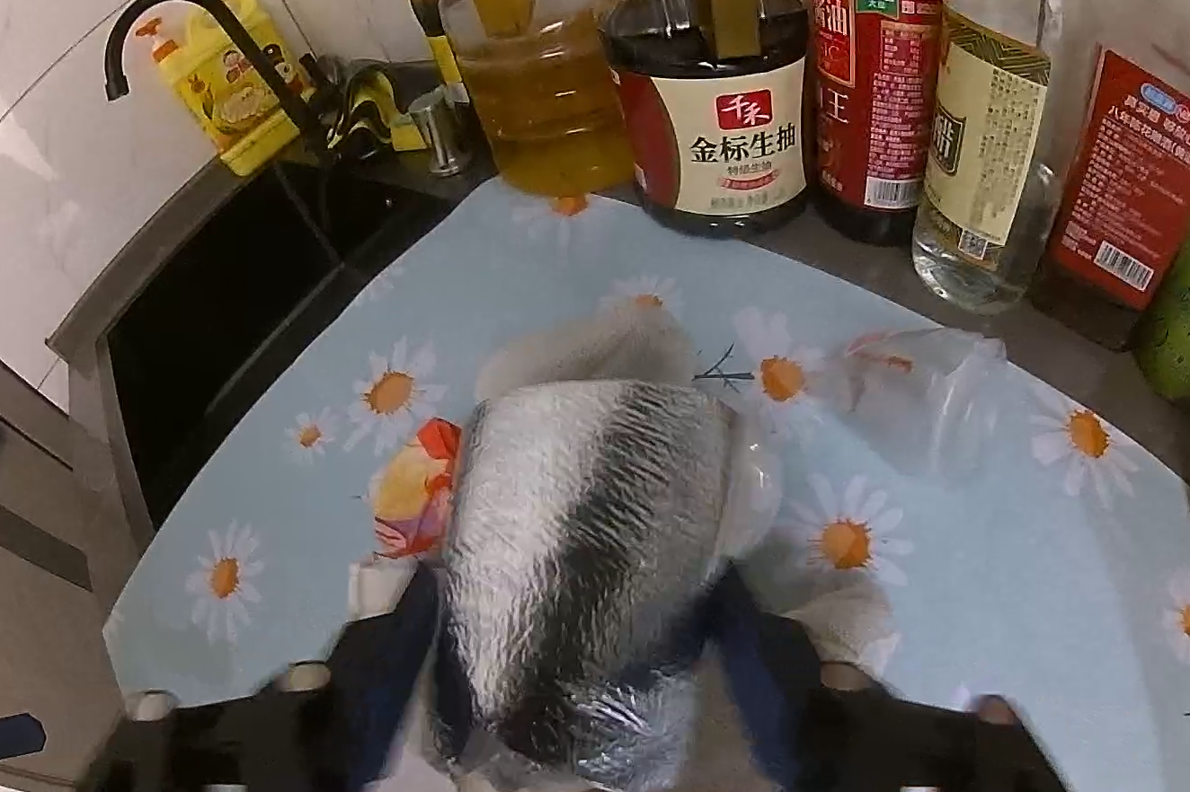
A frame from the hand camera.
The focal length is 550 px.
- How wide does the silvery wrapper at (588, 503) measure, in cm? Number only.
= 4.9
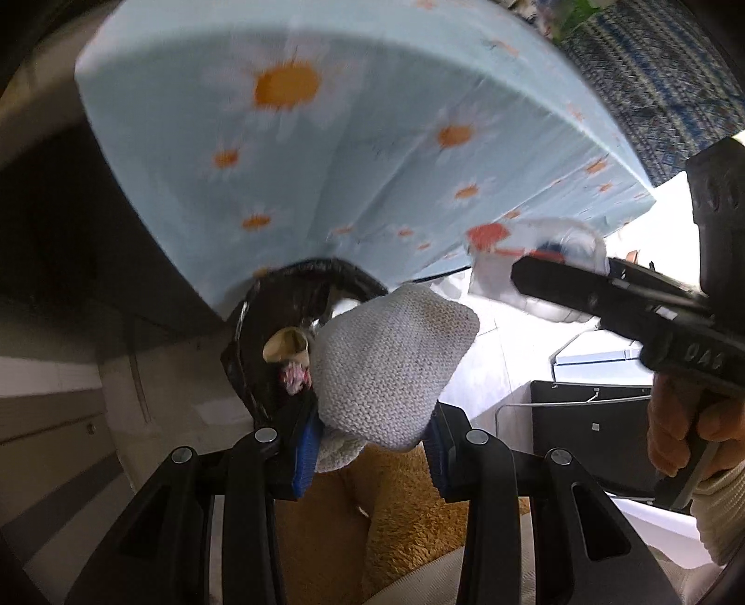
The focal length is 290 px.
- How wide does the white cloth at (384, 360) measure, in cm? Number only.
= 4.7
